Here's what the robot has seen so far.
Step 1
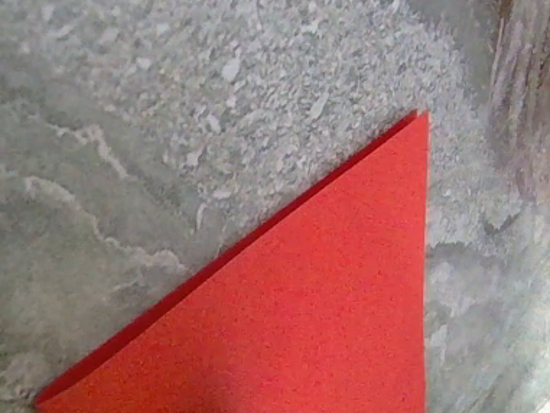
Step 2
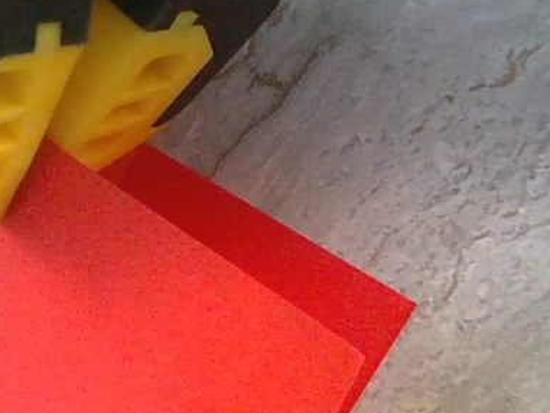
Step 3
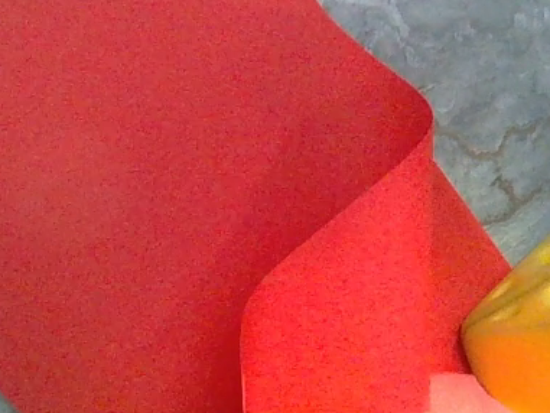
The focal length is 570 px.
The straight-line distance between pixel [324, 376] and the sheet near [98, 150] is 6.0cm.
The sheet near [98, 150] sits 9.7cm from the camera.
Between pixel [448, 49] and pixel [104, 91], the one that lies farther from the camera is pixel [448, 49].
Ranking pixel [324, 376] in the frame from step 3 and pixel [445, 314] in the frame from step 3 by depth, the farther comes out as pixel [445, 314] in the frame from step 3.
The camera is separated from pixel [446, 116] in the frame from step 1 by 14.2cm.
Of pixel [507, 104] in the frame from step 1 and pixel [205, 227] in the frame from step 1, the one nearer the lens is pixel [205, 227] in the frame from step 1.
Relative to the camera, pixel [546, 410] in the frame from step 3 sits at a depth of 11.0cm.
